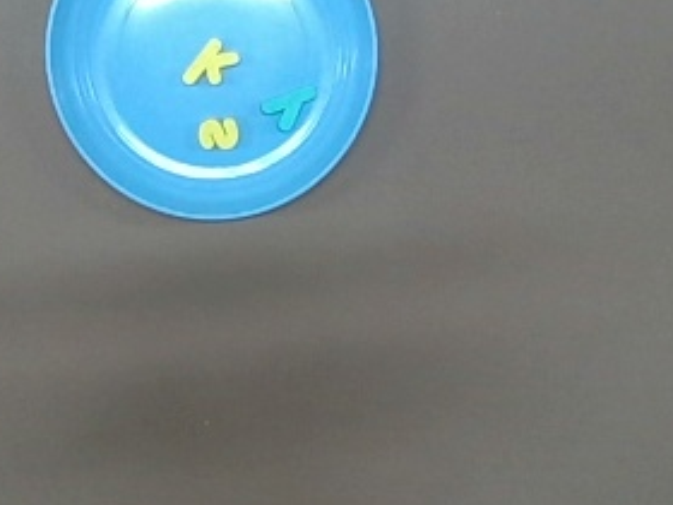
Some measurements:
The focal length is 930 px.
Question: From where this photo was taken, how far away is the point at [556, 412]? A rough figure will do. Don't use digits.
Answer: sixty-four centimetres

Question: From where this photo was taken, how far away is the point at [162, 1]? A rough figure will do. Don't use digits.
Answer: fifty-five centimetres

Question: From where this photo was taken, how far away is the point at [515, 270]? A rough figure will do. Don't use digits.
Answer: sixty-two centimetres

